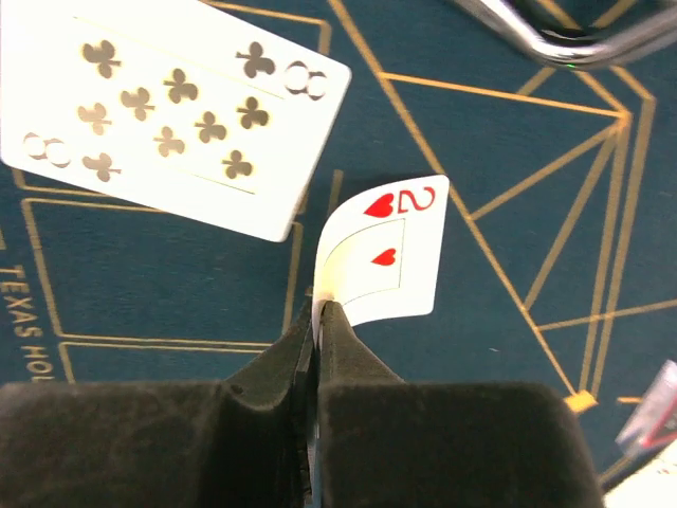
(1) Which has more distance from the camera: the surface at 552,261 or the surface at 142,198? Tell me briefly.
Solution: The surface at 552,261, I'd say.
(2) Seen from the camera, which is farther off, the surface at 65,100 or the surface at 26,351? Tell me briefly.
Solution: The more distant is the surface at 26,351.
(3) Of the surface at 242,355 and the surface at 117,254, which has the smaller depth? Tell me briefly.
Solution: It's the surface at 117,254.
